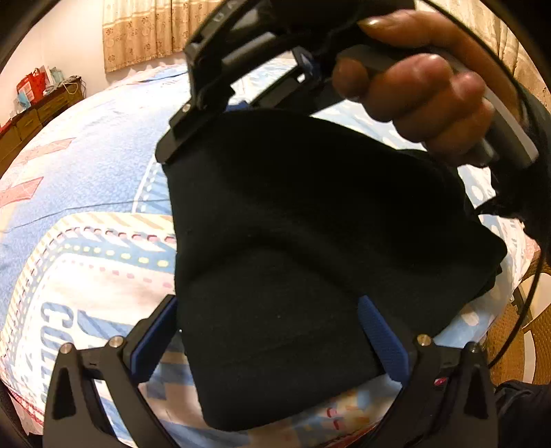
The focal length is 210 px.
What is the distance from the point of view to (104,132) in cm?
23.3

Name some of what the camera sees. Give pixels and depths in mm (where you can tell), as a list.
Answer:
- black pants [309, 258]: 106 mm
- wooden cabinet [31, 118]
- patterned bedspread [85, 207]

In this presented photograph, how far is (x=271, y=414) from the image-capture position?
0.067m

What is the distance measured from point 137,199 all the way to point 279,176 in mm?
119

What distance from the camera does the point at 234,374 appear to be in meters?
0.077

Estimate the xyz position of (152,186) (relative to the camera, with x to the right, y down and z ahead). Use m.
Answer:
(-0.099, -0.042, 0.156)

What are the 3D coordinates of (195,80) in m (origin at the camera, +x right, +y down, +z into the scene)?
(-0.033, -0.070, 0.072)

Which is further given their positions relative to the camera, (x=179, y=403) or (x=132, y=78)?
(x=132, y=78)

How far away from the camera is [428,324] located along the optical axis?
0.314 ft

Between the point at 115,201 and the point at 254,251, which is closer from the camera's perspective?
the point at 254,251

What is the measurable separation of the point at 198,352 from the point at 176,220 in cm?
7.3

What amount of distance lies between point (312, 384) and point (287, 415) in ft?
0.063

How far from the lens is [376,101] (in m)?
0.079

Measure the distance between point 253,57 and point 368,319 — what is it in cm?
13.6

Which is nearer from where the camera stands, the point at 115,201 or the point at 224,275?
the point at 224,275

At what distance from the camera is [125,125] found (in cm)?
24.4

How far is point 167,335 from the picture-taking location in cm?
8.4

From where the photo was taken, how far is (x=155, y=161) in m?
0.179
